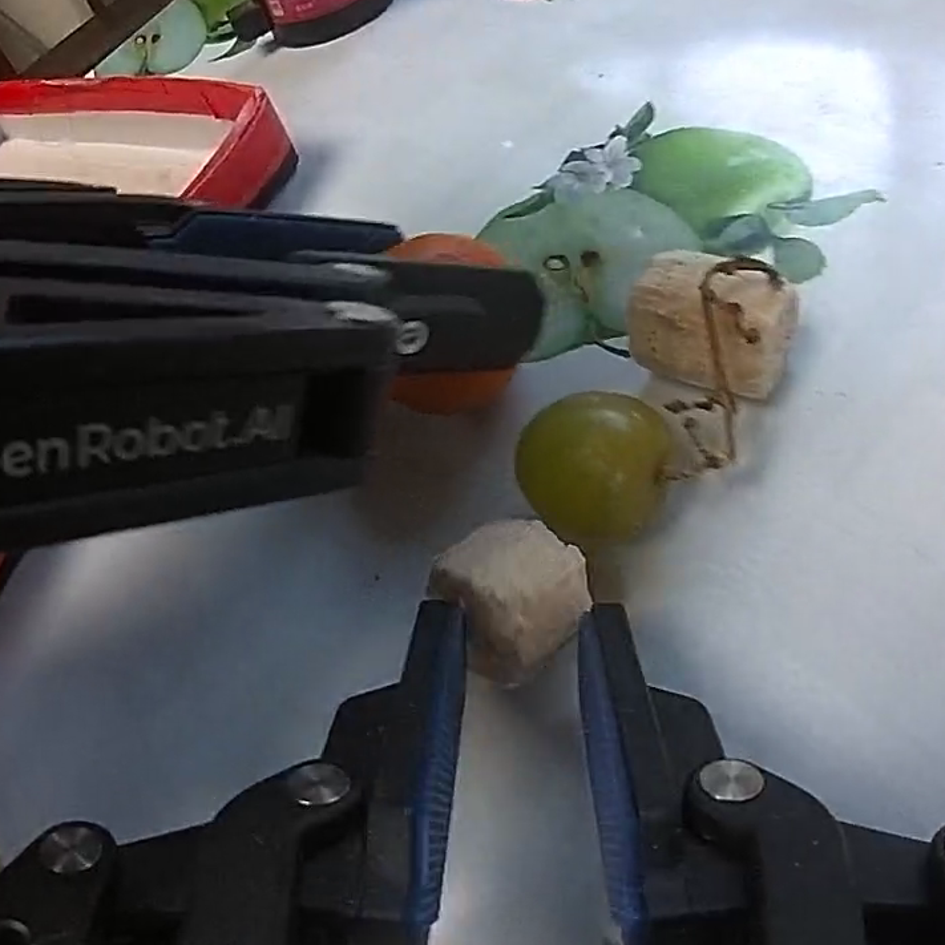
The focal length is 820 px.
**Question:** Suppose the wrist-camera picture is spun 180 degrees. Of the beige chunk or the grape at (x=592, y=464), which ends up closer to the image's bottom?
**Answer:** the grape

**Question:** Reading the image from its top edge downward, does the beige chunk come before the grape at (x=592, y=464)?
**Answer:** no

